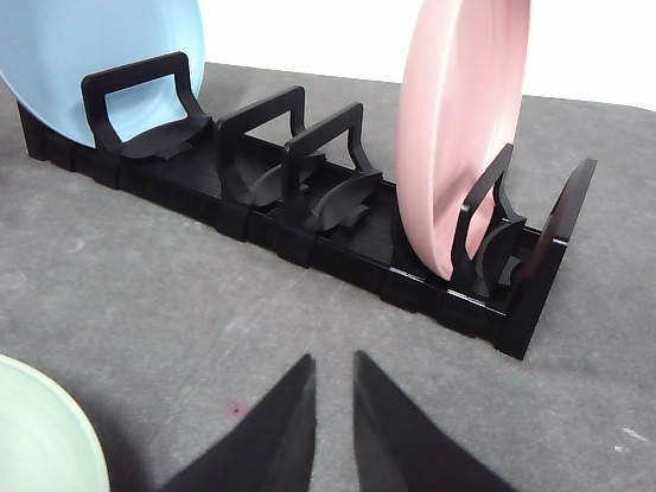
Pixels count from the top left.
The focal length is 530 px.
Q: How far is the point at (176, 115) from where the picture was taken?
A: Approx. 473mm.
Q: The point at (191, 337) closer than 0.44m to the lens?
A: Yes.
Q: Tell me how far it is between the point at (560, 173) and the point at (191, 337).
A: Approx. 384mm.
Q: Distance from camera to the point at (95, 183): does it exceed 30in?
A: No.
